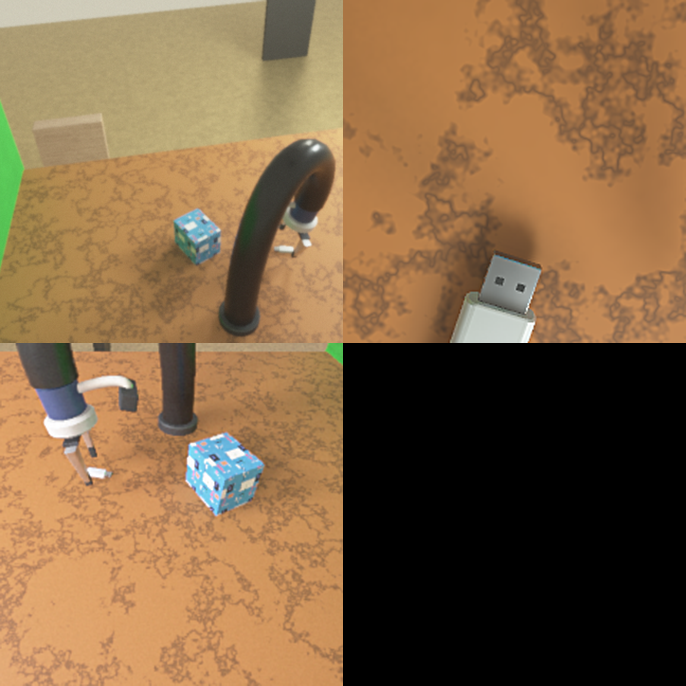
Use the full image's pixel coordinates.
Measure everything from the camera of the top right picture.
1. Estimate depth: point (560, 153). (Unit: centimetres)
About 14.2 centimetres.
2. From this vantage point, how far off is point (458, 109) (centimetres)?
About 14.1 centimetres.
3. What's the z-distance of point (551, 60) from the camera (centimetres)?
About 13.9 centimetres.
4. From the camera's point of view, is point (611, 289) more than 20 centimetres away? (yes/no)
No.
